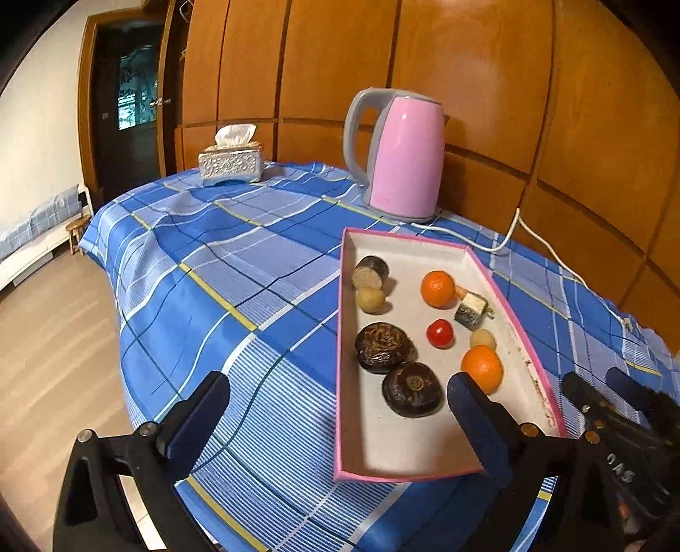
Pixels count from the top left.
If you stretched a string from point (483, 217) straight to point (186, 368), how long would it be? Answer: approx. 0.643 meters
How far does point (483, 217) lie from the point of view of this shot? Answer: approx. 0.534 meters
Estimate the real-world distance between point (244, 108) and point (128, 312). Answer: approx. 0.868 meters
